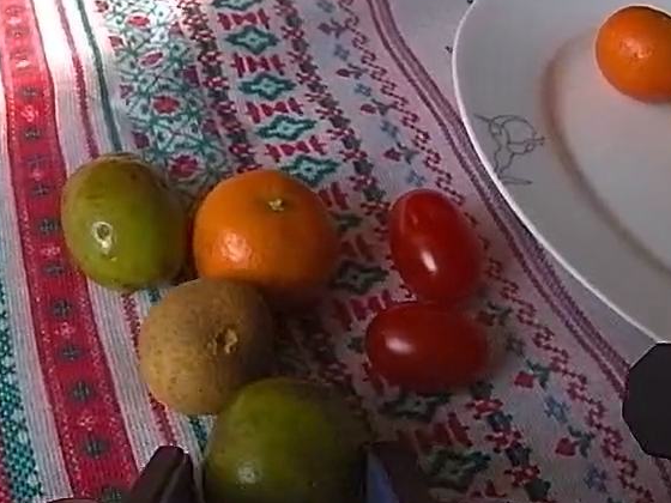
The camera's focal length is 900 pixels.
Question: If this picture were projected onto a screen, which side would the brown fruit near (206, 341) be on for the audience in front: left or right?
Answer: left

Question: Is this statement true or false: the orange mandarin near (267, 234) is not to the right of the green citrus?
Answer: false

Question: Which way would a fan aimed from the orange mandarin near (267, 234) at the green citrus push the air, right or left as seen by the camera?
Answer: left

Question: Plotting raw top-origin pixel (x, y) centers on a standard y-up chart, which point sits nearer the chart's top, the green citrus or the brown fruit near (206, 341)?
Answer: the brown fruit

